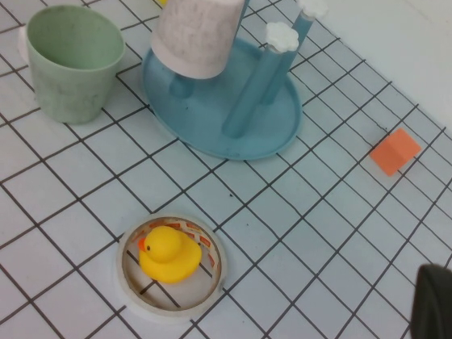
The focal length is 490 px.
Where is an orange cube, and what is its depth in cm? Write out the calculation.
Location: (395, 151)
Endpoints: (379, 166), (411, 137)
Apparent size = sqrt((411 - 379)**2 + (166 - 137)**2) = 43 px
Actual size ~ 5.0 cm
Distance = focal length * actual size / apparent size = 490 * 5.0 / 43 = 57.0 cm
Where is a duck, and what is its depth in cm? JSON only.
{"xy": [168, 253], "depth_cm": 37.7}
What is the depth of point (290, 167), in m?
0.52
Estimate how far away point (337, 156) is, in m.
0.56
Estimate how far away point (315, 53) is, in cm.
65.0
